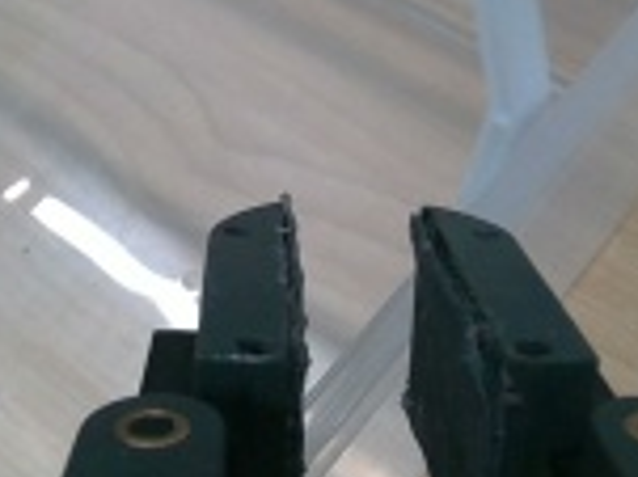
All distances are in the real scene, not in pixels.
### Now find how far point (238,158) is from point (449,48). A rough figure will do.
7 centimeters

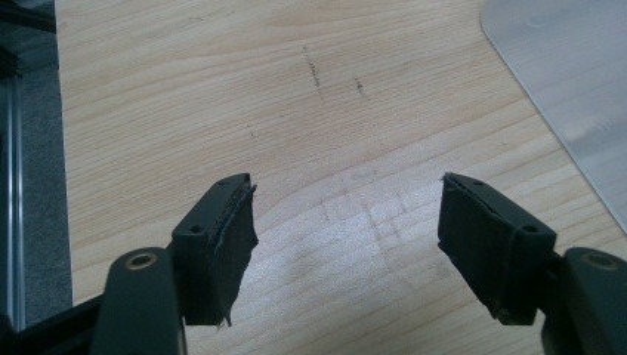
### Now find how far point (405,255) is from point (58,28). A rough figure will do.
27 centimeters

